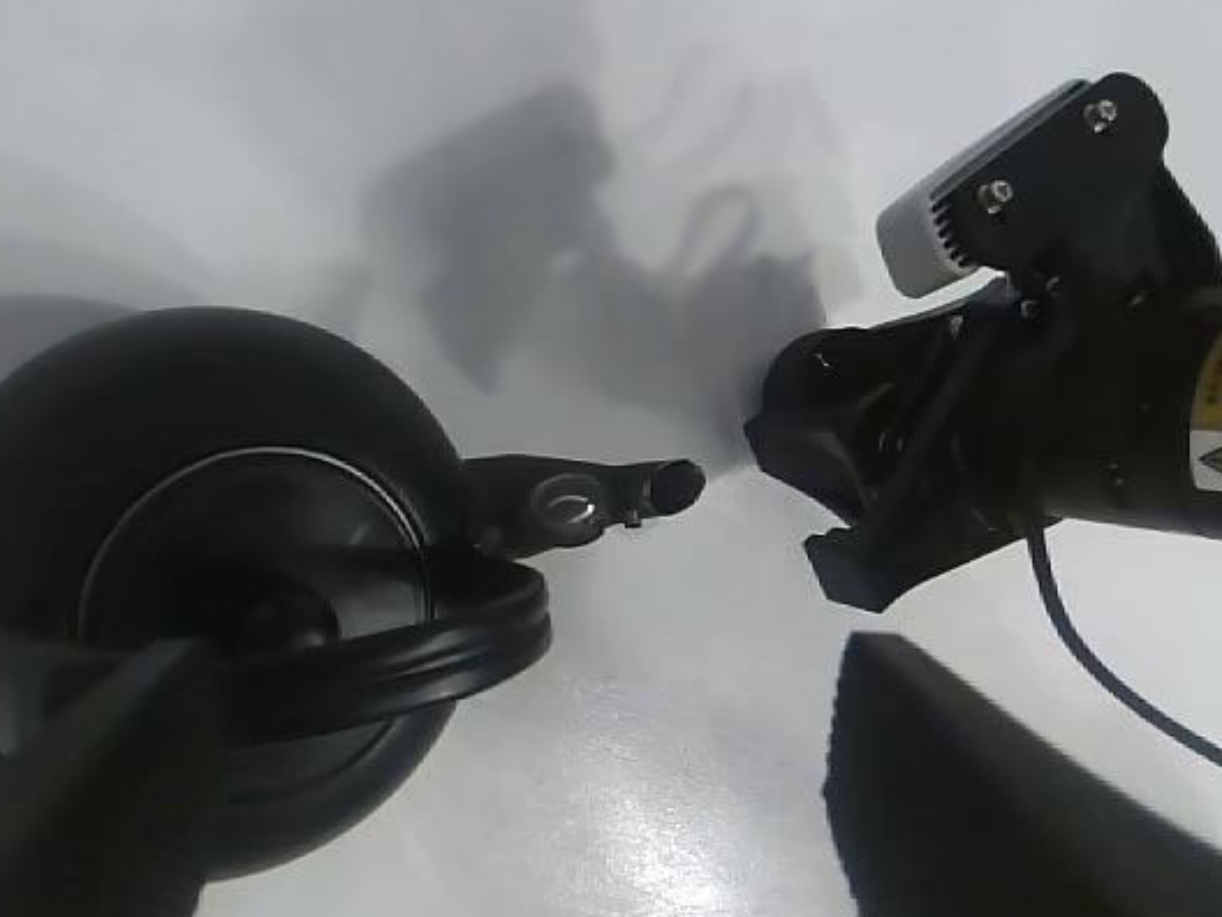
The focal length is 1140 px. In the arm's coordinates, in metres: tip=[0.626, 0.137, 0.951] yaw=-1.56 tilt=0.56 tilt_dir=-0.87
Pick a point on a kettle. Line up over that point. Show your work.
Kettle: at (167, 561)
Where the gripper would land: (240, 563)
Offset right in the image ≈ -0.014 m
Offset up in the image ≈ 0.001 m
Image right, in the arm's axes = (cos(yaw), sin(yaw)) = (cos(-1.56), sin(-1.56)) = (0.011, -1.000)
Image up, in the arm's axes = (-sin(yaw), cos(yaw)) = (1.000, 0.011)
Move = offset right × image right + offset up × image up = -0.014 × (0.011, -1.000) + 0.001 × (1.000, 0.011) = (0.001, 0.014) m
Goal = tip + move = (0.626, 0.137) + (0.001, 0.014) = (0.627, 0.151) m
Distance to move = √(0.001² + 0.014²) = 0.014 m
Lined up before the move (within 0.02 m)? 0.014 < 0.02, so yes
